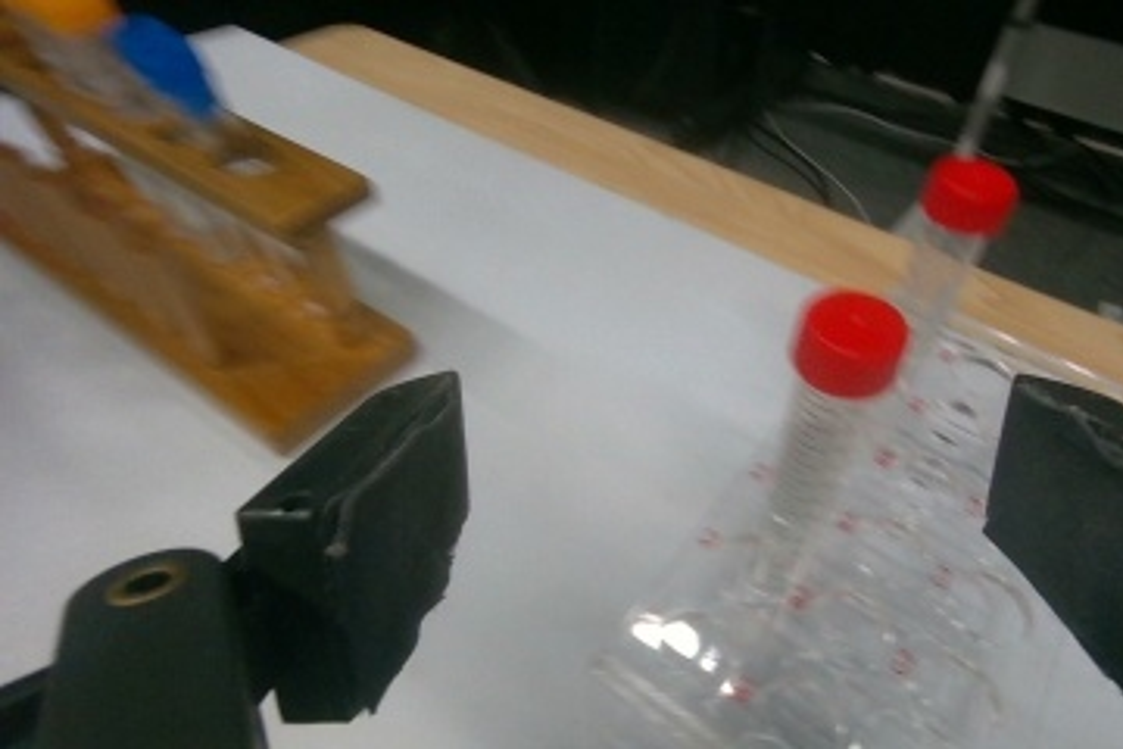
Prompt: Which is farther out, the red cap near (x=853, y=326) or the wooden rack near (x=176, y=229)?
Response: the wooden rack

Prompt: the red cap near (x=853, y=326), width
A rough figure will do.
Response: ~0.02 meters

